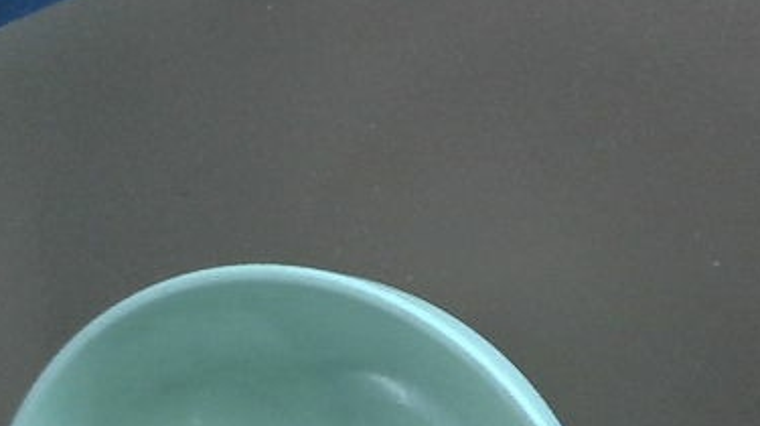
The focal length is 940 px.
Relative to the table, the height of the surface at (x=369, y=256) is 0.000 m.
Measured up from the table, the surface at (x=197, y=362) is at 0.033 m.
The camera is 0.219 m above the table.
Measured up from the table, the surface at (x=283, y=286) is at 0.047 m.
